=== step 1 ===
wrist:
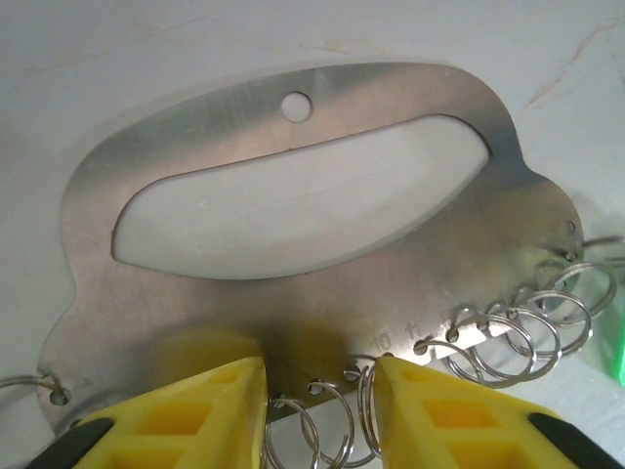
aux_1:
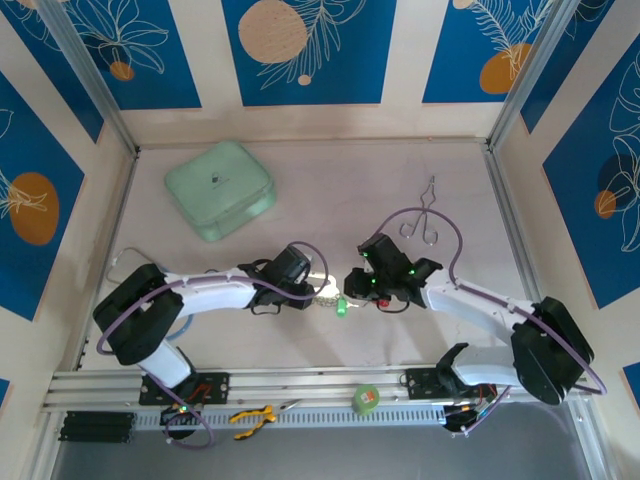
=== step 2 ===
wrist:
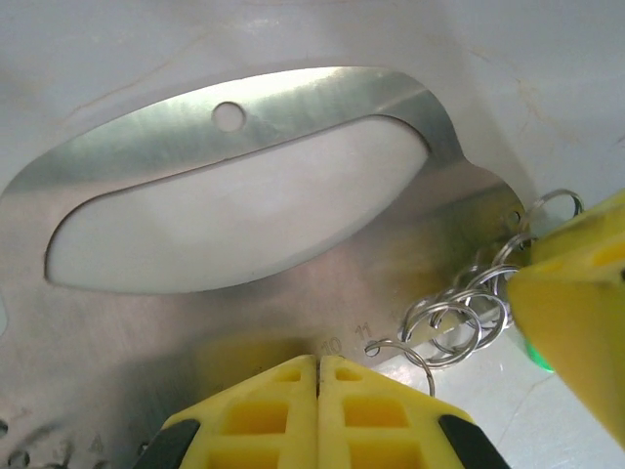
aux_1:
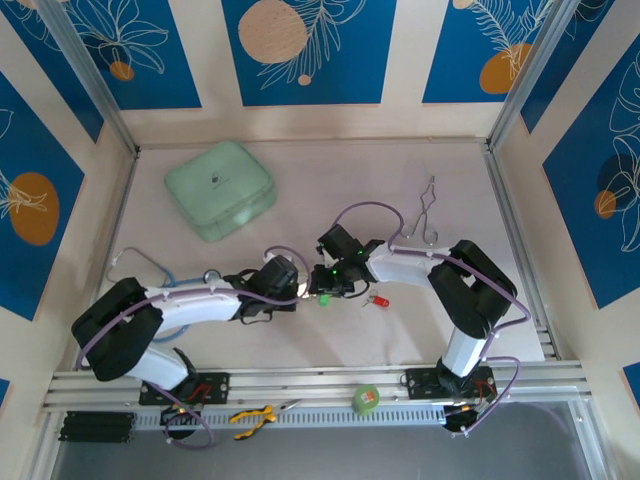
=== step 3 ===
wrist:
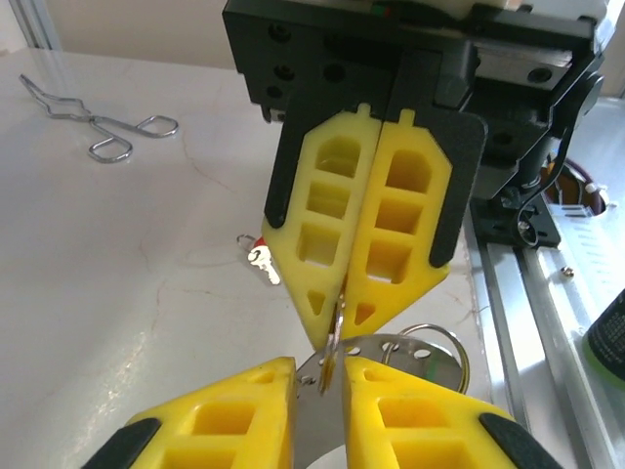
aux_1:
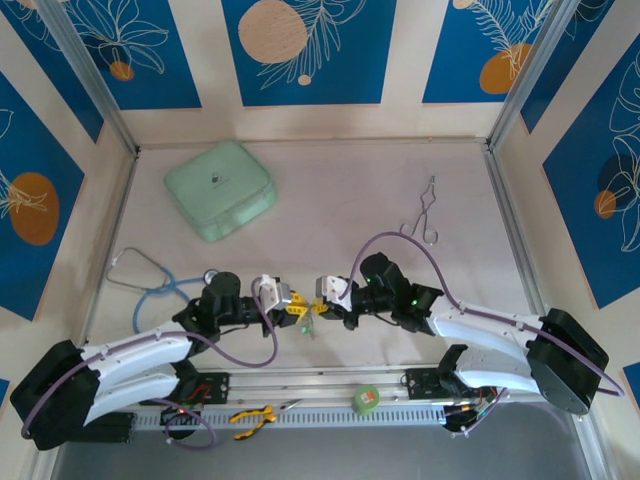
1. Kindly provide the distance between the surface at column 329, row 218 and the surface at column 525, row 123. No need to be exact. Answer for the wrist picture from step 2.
3 inches
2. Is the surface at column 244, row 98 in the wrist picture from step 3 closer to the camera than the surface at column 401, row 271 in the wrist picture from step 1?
Nope
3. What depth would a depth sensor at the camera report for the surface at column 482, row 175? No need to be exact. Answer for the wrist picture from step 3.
5 inches
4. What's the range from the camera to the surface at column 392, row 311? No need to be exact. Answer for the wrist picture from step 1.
4 inches
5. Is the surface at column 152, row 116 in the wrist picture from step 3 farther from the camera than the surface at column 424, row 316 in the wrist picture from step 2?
Yep
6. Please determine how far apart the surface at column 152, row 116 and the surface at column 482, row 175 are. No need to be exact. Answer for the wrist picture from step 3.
17 inches
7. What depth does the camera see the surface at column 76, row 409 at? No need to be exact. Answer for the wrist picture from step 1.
4 inches
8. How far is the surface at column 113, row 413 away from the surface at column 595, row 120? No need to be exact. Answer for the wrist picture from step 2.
7 inches
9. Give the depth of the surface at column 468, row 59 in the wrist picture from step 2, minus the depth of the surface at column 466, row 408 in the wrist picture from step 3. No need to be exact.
2 inches
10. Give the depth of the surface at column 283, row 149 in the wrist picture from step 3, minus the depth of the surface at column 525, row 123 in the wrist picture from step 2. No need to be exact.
-1 inch
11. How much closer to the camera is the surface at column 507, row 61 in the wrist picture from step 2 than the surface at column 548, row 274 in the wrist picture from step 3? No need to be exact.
7 inches
